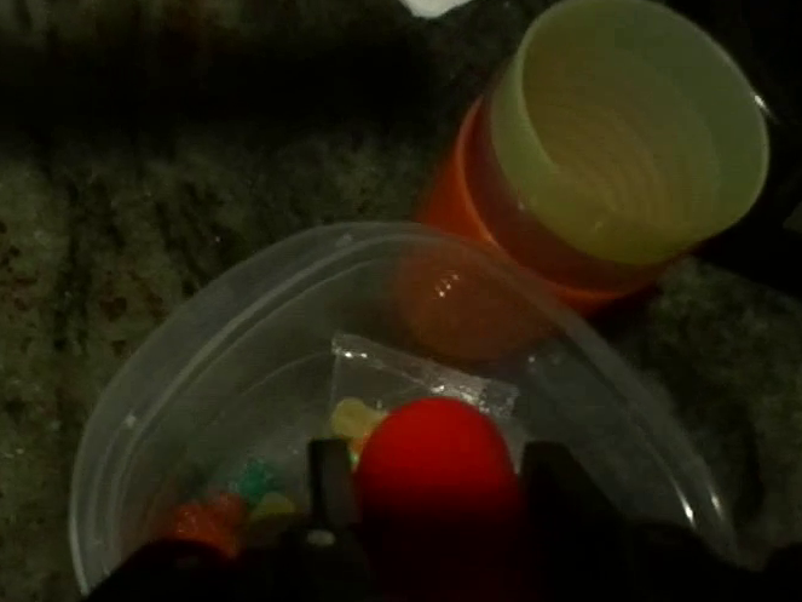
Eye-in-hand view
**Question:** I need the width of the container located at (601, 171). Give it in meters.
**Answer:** about 0.073 meters

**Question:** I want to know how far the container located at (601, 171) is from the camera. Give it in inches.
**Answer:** about 9.6 inches

